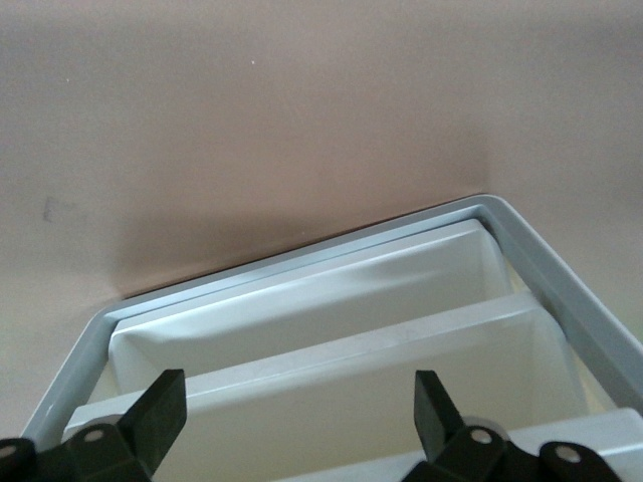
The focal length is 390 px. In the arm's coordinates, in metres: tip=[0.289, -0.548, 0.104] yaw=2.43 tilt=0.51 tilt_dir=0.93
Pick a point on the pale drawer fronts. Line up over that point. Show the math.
Pale drawer fronts: pixel (332, 346)
Where the gripper would land: (300, 249)
Offset right in the image ~ 0.016 m
Offset up in the image ~ -0.006 m
Image right, in the arm's axes = (cos(yaw), sin(yaw)) = (cos(2.43), sin(2.43)) = (-0.757, 0.653)
Image up, in the arm's axes = (-sin(yaw), cos(yaw)) = (-0.653, -0.757)
Move = offset right * image right + offset up * image up = 0.016 * (-0.757, 0.653) + (-0.006) * (-0.653, -0.757) = (-0.008, 0.015) m
Goal = tip + move = (0.289, -0.548) + (-0.008, 0.015) = (0.281, -0.533) m
Distance to move = sqrt((-0.008)**2 + 0.015**2) = 0.017 m
Lined up before moving (within 0.02 m)? 0.017 < 0.02, so yes
